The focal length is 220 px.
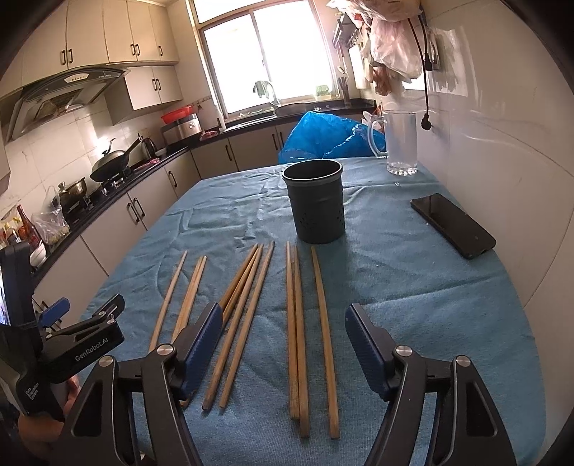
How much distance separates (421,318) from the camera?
0.182 meters

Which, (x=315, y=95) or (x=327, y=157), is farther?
(x=315, y=95)

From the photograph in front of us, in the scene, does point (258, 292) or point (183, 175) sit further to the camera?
point (183, 175)

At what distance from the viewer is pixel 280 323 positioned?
0.222 m

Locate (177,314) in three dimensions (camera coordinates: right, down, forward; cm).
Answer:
(-14.0, 8.7, 25.7)

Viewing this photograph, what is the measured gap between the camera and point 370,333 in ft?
0.285

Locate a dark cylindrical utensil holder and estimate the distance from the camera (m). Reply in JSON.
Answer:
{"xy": [318, 201], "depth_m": 0.268}

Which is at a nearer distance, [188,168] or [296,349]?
[296,349]

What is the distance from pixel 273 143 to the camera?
1.442 meters

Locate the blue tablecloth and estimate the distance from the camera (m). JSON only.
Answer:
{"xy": [413, 287], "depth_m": 0.215}

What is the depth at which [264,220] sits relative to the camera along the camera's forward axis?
15.39 inches

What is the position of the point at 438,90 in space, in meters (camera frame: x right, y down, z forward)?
(0.448, -0.454, 0.385)

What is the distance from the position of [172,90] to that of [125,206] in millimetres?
1428

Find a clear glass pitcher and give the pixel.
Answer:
[400, 143]

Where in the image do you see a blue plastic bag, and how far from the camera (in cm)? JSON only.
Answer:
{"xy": [323, 136], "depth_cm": 79.0}

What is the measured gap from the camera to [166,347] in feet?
0.244

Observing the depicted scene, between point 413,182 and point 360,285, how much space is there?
31.1 cm

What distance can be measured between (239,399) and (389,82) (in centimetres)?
122.4

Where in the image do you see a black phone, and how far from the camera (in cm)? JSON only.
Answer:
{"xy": [452, 224], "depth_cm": 26.3}

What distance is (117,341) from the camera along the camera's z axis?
12.7 centimetres

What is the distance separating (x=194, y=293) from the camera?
278mm

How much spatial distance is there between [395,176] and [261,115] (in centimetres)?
175.9
